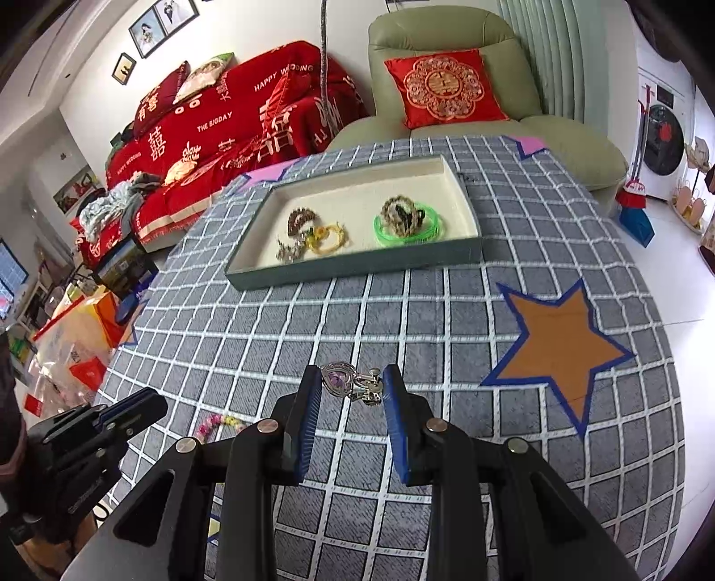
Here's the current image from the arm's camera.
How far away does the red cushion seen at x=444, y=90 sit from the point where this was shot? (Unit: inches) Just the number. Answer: 29
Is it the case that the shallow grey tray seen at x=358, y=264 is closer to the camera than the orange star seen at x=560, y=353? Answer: no
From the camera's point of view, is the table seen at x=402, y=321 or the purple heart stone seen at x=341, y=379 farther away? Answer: table
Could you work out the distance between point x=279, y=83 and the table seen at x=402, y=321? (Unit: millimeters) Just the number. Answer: 1160
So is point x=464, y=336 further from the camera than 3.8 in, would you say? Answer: yes
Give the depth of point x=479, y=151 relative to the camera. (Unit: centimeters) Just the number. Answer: 40
